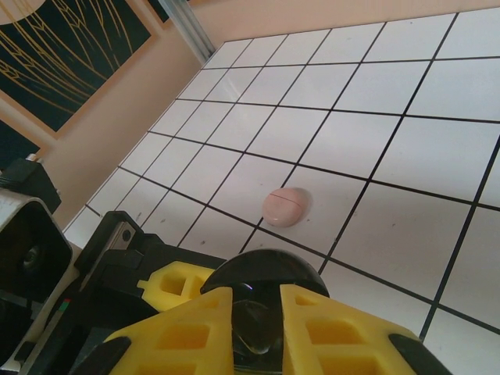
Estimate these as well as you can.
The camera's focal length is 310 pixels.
### is the round pink disc at x=283, y=206 over 3 cm wide
a) No
b) Yes
b) Yes

### Next: the round pink disc at x=283, y=206 or the white tile at x=400, y=237, which is closer to the camera?
a) the white tile
b) the round pink disc
a) the white tile

